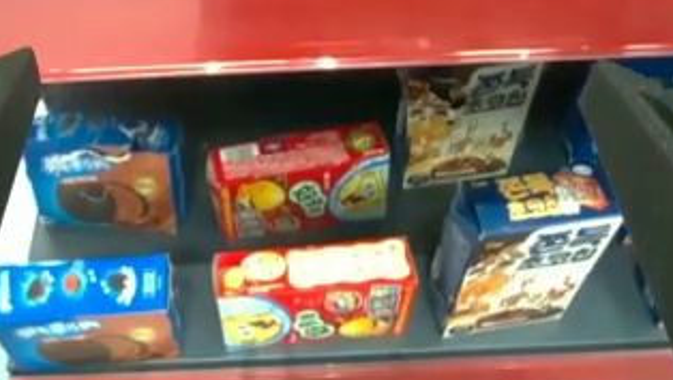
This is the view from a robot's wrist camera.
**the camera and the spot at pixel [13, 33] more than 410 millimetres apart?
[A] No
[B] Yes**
[A] No

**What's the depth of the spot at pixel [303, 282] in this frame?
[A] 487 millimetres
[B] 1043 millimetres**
[A] 487 millimetres

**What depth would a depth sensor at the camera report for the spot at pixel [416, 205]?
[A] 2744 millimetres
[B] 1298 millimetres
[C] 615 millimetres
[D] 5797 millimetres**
[C] 615 millimetres

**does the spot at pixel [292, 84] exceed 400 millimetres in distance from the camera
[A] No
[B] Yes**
[B] Yes

